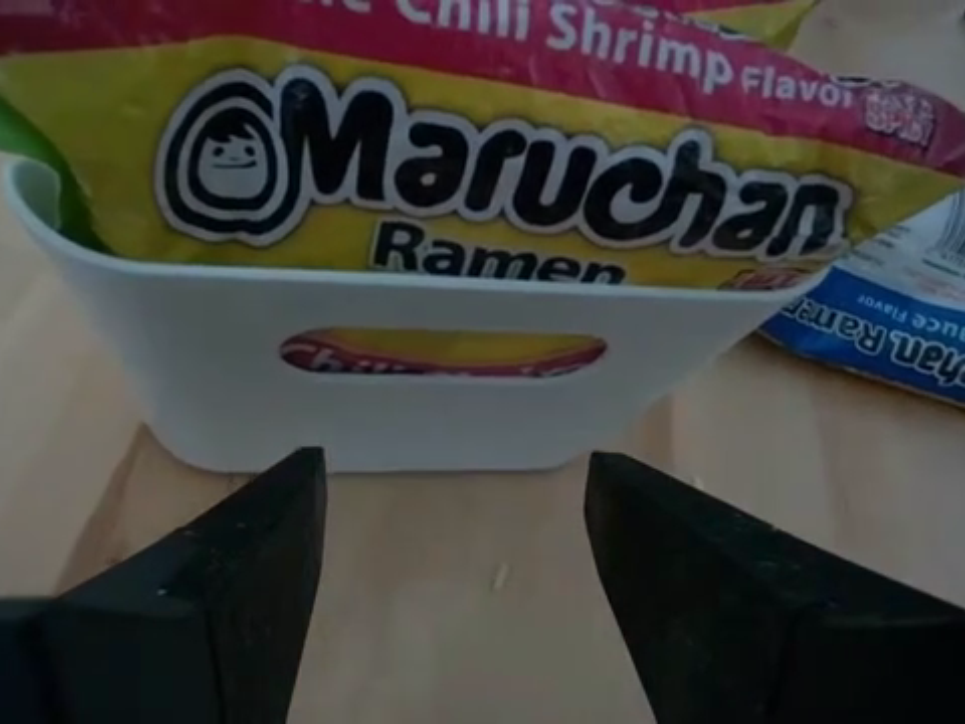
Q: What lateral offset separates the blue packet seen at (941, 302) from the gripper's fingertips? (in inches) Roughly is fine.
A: Right by 6 inches
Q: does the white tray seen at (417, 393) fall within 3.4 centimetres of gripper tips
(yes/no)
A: Yes
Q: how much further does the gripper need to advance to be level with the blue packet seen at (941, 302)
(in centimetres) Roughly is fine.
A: 10 centimetres
